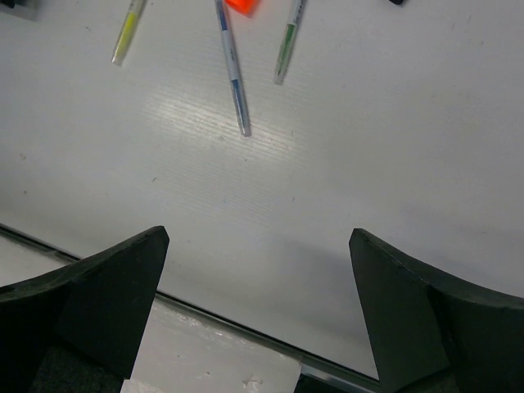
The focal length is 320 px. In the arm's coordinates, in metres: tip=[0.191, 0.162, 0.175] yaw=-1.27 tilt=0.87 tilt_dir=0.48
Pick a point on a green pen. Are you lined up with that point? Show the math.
Green pen: at (295, 14)
Spot straight below the gripper: (298, 211)
Error right in the picture ≈ -0.003 m
Error up in the picture ≈ 0.181 m
Picture right, in the arm's axes = (cos(yaw), sin(yaw)) = (cos(-1.27), sin(-1.27)) = (0.296, -0.955)
Picture up, in the arm's axes = (-sin(yaw), cos(yaw)) = (0.955, 0.296)
Move = error right × picture right + error up × picture up = -0.003 × (0.296, -0.955) + 0.181 × (0.955, 0.296) = (0.172, 0.056) m
New position = tip + move = (0.191, 0.162) + (0.172, 0.056) = (0.363, 0.218) m
Length of the move = √(0.172² + 0.056²) = 0.181 m
Lined up (within 0.02 m)? 0.181 ≥ 0.02, so no
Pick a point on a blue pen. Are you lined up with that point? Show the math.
Blue pen: at (228, 44)
Spot straight below the gripper: (298, 211)
Error right in the picture ≈ -0.066 m
Error up in the picture ≈ 0.158 m
Picture right, in the arm's axes = (cos(yaw), sin(yaw)) = (cos(-1.27), sin(-1.27)) = (0.296, -0.955)
Picture up, in the arm's axes = (-sin(yaw), cos(yaw)) = (0.955, 0.296)
Move = error right × picture right + error up × picture up = -0.066 × (0.296, -0.955) + 0.158 × (0.955, 0.296) = (0.131, 0.110) m
New position = tip + move = (0.191, 0.162) + (0.131, 0.110) = (0.322, 0.272) m
Length of the move = √(0.131² + 0.110²) = 0.171 m
Lined up (within 0.02 m)? 0.171 ≥ 0.02, so no
